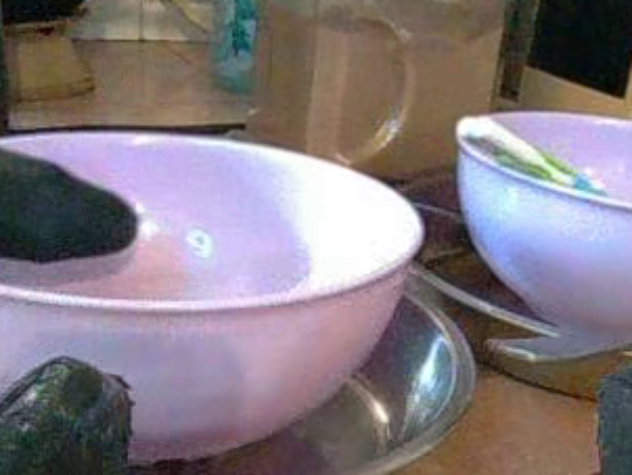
If you stretched a string from pixel (507, 206) straight to pixel (360, 157), how long would it be? (Unit: centimeters)
That's roughly 15.7cm.
distance from camera to pixel (47, 80)? (Unit: centimeters)
Pixel (47, 80) sits about 62.0cm away.
Pixel (93, 383) is less than 4cm from camera, true? Return a boolean.
false
distance camera pixel (411, 356)
(Unit: centimeters)
Looks like 25.3cm.
